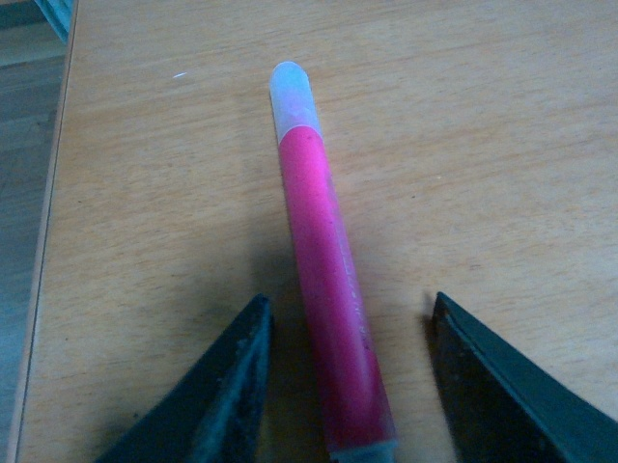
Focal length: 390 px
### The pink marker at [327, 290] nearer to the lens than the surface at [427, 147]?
Yep.

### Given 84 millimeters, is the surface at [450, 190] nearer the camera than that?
Nope.

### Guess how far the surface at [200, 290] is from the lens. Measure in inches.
4.6 inches.

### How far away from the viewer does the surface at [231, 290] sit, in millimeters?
115 millimeters.

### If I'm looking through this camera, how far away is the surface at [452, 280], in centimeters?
11.2 centimeters.

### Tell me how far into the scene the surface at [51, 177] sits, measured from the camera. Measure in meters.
0.143 meters.

